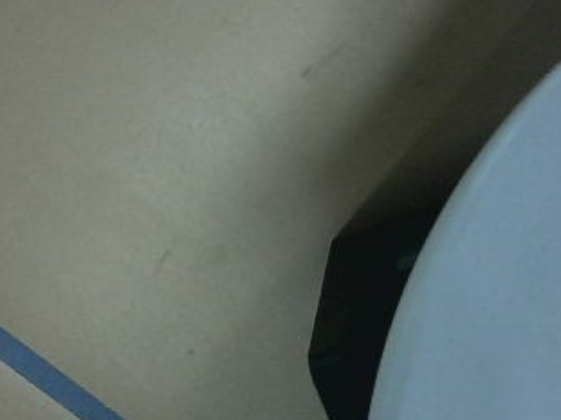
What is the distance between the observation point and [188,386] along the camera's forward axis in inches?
10.23

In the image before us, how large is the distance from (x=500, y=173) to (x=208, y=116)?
9.7 centimetres

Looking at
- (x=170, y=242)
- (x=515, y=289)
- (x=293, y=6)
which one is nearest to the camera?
(x=515, y=289)

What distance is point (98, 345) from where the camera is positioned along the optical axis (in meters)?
0.26

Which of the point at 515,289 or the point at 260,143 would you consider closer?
the point at 515,289

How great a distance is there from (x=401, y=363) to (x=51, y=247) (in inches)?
5.31

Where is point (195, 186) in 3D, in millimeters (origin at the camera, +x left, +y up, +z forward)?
(24, 7, 241)

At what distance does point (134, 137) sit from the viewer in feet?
0.78

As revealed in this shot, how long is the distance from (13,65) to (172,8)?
4.9 centimetres

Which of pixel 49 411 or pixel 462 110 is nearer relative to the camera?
pixel 462 110

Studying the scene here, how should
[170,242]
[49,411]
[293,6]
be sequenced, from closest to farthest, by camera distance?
[293,6] → [170,242] → [49,411]

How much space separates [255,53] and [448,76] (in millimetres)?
52

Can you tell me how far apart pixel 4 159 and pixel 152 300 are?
59 millimetres

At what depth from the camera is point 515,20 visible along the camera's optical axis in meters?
0.22

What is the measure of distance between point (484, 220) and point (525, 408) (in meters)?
0.05

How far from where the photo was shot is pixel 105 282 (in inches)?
9.95

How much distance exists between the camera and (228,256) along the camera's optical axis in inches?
9.67

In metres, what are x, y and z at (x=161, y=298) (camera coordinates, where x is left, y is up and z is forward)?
(0.036, -0.027, 0.252)

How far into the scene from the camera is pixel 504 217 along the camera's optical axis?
0.17m

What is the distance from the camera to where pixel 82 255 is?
25.1 centimetres

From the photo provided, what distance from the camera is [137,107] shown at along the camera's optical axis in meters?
0.24

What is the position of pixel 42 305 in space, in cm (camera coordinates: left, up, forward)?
(7.3, -2.9, 25.7)

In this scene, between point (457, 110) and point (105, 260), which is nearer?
point (457, 110)
